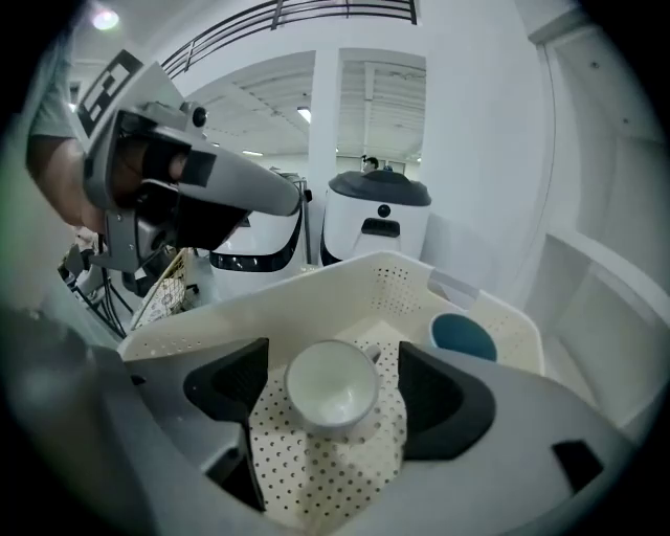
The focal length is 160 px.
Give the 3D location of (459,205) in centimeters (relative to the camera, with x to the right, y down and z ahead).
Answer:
(58.4, -28.4, 61.4)

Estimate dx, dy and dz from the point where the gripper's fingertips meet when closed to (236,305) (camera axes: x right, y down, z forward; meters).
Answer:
(-0.083, -0.017, 0.022)

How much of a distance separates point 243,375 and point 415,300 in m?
0.251

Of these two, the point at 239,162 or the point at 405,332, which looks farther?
the point at 405,332

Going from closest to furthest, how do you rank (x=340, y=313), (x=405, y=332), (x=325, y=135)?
1. (x=340, y=313)
2. (x=405, y=332)
3. (x=325, y=135)

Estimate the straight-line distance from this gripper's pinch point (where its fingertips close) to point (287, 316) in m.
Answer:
0.079

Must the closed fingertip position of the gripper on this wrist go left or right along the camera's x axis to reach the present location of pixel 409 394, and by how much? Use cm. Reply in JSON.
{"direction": "right", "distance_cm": 4.3}

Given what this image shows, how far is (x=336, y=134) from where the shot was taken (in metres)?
1.185

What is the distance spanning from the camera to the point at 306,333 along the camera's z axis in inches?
7.79

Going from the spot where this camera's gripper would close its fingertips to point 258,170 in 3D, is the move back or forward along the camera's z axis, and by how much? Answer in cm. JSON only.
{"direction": "back", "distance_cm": 2.7}

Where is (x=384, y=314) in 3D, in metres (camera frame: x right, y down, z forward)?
(0.095, 0.095, 0.292)

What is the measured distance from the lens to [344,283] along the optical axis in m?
0.217

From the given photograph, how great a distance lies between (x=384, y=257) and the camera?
260 mm

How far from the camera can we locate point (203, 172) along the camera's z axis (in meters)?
0.063

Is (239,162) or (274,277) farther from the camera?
(274,277)

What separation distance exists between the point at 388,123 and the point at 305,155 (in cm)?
279.0

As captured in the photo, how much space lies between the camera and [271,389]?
0.571ft

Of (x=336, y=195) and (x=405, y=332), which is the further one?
(x=336, y=195)

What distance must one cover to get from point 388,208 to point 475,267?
416 millimetres

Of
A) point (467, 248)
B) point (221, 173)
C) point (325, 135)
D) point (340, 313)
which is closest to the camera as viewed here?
point (221, 173)

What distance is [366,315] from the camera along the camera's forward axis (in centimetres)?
28.6

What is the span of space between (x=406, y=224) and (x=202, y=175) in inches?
27.43

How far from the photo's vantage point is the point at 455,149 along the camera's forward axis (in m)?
0.593

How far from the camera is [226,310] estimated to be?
0.123 metres

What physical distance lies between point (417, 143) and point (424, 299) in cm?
482.5

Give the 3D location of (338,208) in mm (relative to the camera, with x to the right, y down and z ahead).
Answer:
(13, -252, 680)

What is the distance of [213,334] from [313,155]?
1.518 meters
